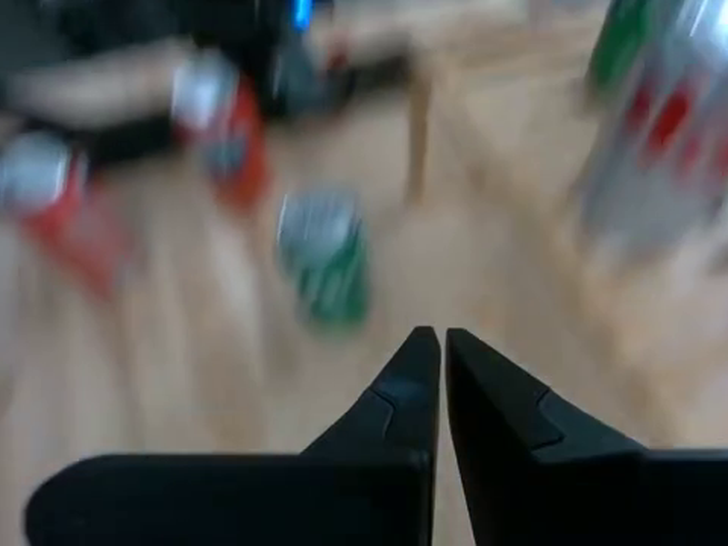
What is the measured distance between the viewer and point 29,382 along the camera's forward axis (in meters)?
0.42

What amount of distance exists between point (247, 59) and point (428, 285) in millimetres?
280

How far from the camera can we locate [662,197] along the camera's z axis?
0.20 metres

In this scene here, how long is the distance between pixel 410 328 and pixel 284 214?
0.501 ft

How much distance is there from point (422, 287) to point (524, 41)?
21.5 centimetres

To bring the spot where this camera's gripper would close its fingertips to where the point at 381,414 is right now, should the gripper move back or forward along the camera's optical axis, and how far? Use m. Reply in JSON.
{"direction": "back", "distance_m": 0.041}

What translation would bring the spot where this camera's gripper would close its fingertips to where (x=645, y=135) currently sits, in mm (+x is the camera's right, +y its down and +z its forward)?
(95, -73, 82)

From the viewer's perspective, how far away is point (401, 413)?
0.07 m

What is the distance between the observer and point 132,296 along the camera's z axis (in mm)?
456

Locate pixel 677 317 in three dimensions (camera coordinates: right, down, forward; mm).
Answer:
(156, 22, 233)

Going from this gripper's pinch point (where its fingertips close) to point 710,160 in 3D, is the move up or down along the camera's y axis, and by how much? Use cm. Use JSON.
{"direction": "up", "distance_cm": 6.1}

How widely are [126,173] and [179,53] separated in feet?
0.67

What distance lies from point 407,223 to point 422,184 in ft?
0.14

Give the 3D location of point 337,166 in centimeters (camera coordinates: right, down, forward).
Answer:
(-2.7, -11.3, 52.5)

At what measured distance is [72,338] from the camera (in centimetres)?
43.8

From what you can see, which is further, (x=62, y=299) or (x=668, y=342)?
(x=62, y=299)

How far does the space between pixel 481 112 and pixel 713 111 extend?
0.17m

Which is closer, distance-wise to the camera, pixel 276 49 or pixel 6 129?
pixel 276 49

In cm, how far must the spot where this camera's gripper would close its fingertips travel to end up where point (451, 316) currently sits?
32.3

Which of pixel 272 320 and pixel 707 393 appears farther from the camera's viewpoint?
pixel 272 320

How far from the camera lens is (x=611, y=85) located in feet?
0.96

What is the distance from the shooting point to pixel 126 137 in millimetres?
509

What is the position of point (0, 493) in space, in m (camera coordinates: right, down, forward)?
(-0.260, 0.159, 0.376)

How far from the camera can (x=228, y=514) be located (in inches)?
1.41

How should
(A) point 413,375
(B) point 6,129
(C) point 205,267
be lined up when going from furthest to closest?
(B) point 6,129, (C) point 205,267, (A) point 413,375

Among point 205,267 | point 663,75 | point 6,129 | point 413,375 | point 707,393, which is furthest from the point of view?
point 6,129

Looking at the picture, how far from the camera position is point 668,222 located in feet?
0.70
